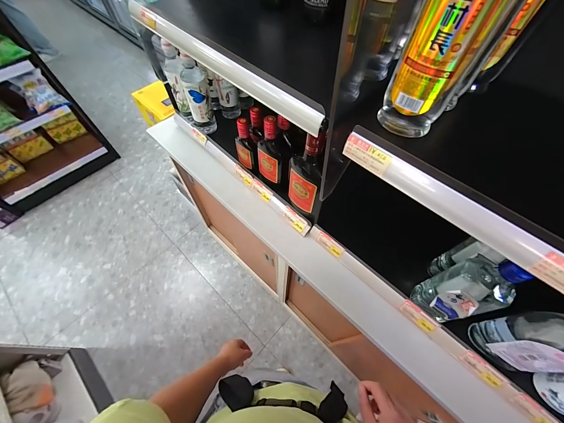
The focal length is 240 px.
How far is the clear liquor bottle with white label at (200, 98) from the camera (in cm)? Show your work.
Endpoints: (186, 54), (206, 134)
Actual span ~ 23.3 cm
Span in the image = sqrt((206 - 186)**2 + (134 - 54)**2) = 82 px
Depth = focal length * actual span / span in the image = 240 * 23.3 / 82 = 68.2 cm
